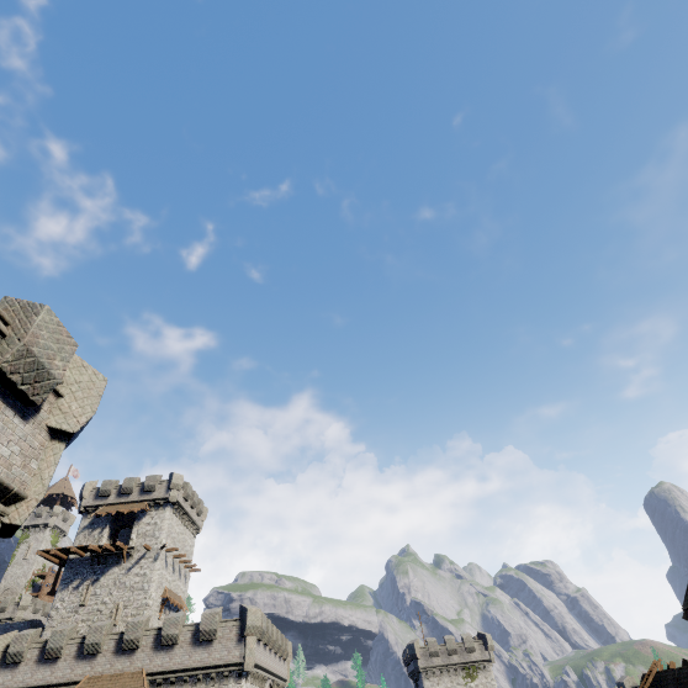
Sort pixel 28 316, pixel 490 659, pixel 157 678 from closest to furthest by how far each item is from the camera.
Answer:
pixel 28 316, pixel 157 678, pixel 490 659

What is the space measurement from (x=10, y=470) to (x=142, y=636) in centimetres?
3245

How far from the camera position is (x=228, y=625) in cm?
3141

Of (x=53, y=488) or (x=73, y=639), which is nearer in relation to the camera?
(x=73, y=639)

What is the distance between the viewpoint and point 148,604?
37.6 metres

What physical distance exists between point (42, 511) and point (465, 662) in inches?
3043

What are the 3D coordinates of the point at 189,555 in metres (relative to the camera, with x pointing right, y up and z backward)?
(-19.19, -26.04, -48.09)

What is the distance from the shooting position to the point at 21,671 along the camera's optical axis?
97.4 ft

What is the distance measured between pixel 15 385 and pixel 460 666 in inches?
2656

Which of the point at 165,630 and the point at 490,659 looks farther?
the point at 490,659

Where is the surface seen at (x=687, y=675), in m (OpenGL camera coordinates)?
(22.08, -21.39, -26.39)

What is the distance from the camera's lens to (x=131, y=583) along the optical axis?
38.7m

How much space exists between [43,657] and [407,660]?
48.8m

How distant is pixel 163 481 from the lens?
45.5m

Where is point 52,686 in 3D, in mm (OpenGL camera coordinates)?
(-22024, -25755, -29101)

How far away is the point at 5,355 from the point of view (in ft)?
24.7

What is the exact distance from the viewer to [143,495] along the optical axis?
146ft

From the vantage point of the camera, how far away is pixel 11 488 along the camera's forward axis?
770cm

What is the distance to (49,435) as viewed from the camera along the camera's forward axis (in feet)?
29.5

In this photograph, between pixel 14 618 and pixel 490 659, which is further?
pixel 14 618

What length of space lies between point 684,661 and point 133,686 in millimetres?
38434

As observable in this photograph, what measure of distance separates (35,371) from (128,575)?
41.5m

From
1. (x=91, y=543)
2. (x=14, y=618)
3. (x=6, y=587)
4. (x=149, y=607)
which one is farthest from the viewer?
(x=6, y=587)
